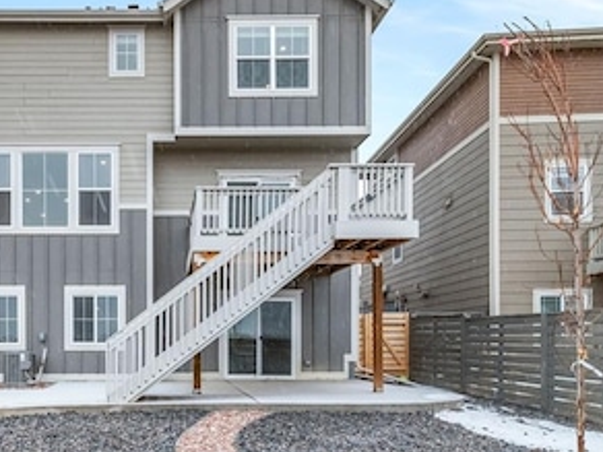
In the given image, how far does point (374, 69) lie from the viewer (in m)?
15.0

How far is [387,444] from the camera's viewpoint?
26.1 feet

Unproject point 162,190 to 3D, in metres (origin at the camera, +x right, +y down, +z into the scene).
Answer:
(-3.09, -0.78, 14.78)

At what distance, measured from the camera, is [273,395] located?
38.2ft

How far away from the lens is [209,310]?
10695mm

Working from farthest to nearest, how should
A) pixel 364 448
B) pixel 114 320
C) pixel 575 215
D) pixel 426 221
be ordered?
pixel 426 221
pixel 114 320
pixel 364 448
pixel 575 215

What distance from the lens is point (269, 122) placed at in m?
14.3

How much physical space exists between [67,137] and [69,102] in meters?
0.76

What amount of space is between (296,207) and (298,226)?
0.99ft

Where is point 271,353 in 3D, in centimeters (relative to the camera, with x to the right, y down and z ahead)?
(-68, 277, 1470)

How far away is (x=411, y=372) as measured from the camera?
16.0 meters

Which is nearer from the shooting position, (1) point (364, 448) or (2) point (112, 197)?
(1) point (364, 448)

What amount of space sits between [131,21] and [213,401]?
8.37 meters

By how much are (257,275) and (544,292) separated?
735 centimetres

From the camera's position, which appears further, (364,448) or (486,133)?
(486,133)

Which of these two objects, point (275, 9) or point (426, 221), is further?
point (426, 221)

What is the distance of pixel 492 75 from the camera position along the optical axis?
15.7 m

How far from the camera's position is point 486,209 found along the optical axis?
15.9 metres

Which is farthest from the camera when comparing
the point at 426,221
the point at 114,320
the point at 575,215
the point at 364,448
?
the point at 426,221

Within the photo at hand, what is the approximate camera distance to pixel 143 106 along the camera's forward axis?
14358 millimetres

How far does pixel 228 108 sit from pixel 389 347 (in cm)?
688

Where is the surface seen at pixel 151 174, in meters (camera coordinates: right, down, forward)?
(-3.22, -1.11, 14.35)

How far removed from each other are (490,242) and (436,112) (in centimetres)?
532
